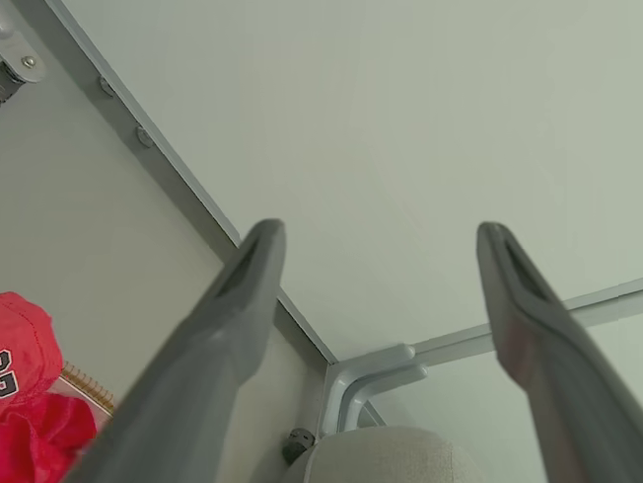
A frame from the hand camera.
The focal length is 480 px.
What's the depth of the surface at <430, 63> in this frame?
About 65.0 centimetres
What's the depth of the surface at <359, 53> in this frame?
About 65.7 centimetres
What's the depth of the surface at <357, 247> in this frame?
About 84.6 centimetres
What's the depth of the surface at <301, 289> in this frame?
About 91.7 centimetres
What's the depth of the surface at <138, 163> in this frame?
About 83.9 centimetres
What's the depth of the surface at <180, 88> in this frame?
About 72.1 centimetres
